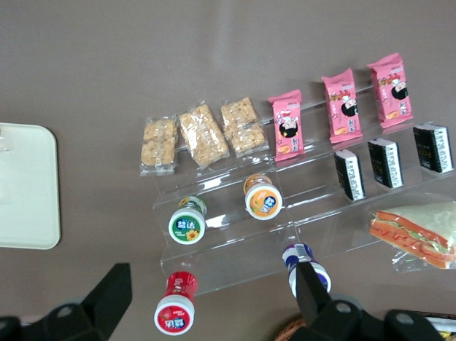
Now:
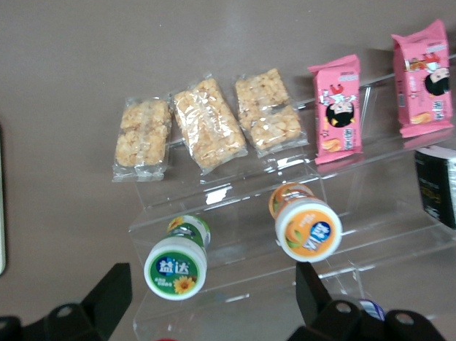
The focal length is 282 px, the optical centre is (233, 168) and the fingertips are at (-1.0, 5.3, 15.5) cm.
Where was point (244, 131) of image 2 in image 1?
[227, 140]
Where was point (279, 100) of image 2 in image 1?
[250, 119]
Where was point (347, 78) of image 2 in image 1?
[292, 106]
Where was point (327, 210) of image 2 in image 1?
[273, 189]
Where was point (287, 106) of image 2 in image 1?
[255, 123]
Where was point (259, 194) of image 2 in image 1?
[238, 182]
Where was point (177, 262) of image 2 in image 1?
[188, 221]
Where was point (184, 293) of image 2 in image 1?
[192, 240]
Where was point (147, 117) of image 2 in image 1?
[161, 132]
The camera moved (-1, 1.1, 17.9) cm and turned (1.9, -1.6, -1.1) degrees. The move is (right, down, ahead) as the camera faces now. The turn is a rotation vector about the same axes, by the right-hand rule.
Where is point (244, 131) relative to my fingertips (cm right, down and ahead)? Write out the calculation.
Same point in image 1: (227, 140)
Lens distortion: small
Without the rotation = (227, 140) rotated by (-1.9, 1.6, 1.1) degrees = (235, 149)
Shift in y = 149 - 131 = 18 px
Pixels from centre = 149 - 168 = -19 px
Depth = (focal length · move down - pixels from centre · move ahead) / shift = (282 · 1.1 - (-19) · 17.9) / 18 = (310.2 - (-340.1)) / 18 = 650.3 / 18 = 36.1 cm
Right of the camera = (x - centre x) · depth / focal length = (244 - 233) · 36.1 / 282 = 1.4 cm
Down from the camera = (y - centre y) · depth / focal length = (131 - 168) · 36.1 / 282 = -4.7 cm
From the fingertips = (right, down, depth) - fingertips = (1.4, -4.7, 36.1) - (-1.0, 5.3, 15.5) = (2.4, -10.0, 20.6) cm
Is that point where the fingertips would close? no
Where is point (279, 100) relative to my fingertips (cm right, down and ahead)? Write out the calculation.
Same point in image 1: (250, 119)
Lens distortion: small
Without the rotation = (250, 119) rotated by (-1.9, 1.6, 1.1) degrees = (259, 129)
Shift in y = 129 - 100 = 29 px
Pixels from centre = 129 - 168 = -39 px
Depth = (focal length · move down - pixels from centre · move ahead) / shift = (282 · 1.1 - (-39) · 17.9) / 29 = (310.2 - (-698.1)) / 29 = 1008.3 / 29 = 34.8 cm
Right of the camera = (x - centre x) · depth / focal length = (279 - 233) · 34.8 / 282 = 5.7 cm
Down from the camera = (y - centre y) · depth / focal length = (100 - 168) · 34.8 / 282 = -8.4 cm
From the fingertips = (right, down, depth) - fingertips = (5.7, -8.4, 34.8) - (-1.0, 5.3, 15.5) = (6.7, -13.7, 19.3) cm
Is that point where the fingertips would close? no
